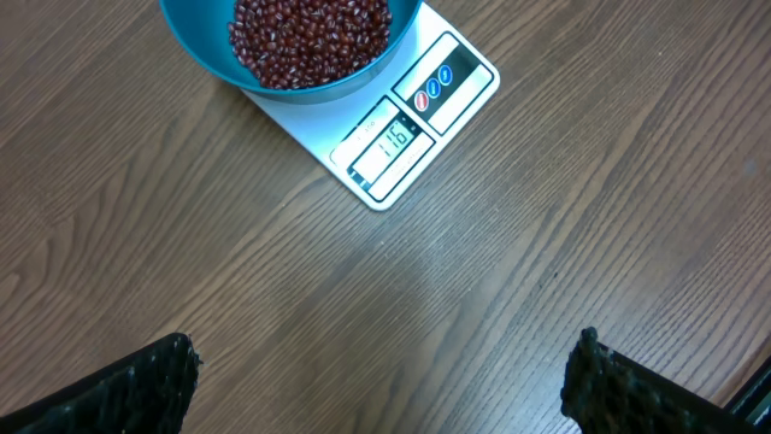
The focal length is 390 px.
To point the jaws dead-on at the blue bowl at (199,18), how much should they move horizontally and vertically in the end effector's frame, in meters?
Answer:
Move the gripper 0.127 meters to the left and 0.078 meters up.
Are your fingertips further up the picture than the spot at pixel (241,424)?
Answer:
Yes.
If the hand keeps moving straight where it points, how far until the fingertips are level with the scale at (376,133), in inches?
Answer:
I'd say 9.4 inches.
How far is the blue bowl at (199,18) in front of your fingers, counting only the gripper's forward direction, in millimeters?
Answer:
Around 225 millimeters forward.
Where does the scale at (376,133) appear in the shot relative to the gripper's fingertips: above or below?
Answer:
In the shot, the scale at (376,133) is above the gripper's fingertips.
